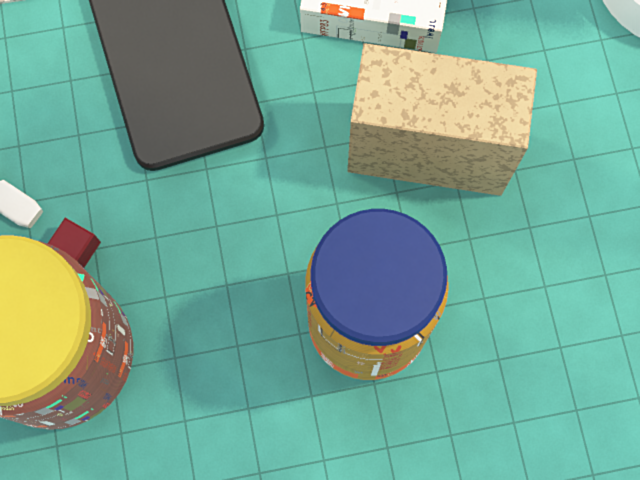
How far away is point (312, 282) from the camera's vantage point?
1.413 ft

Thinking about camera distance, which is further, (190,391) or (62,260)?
(190,391)

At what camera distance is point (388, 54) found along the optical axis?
0.50 metres

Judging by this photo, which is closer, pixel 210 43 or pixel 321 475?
pixel 321 475

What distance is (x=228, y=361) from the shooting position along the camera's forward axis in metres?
0.54

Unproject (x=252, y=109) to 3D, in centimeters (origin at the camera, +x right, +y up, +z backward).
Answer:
(-3.7, 7.1, -56.0)

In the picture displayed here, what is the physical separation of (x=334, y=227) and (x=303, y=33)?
0.18m

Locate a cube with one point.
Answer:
(75,241)

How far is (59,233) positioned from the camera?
53.4 cm

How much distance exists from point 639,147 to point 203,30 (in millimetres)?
248

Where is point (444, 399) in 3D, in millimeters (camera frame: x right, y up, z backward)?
(64, -82, -530)

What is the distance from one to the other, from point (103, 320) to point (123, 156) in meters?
0.13

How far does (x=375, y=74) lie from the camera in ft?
1.62

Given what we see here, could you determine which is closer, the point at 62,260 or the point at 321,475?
the point at 62,260

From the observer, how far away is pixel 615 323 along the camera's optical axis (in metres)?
0.54

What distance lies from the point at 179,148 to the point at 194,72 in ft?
0.15

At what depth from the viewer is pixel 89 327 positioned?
1.463ft

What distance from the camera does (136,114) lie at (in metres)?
0.56
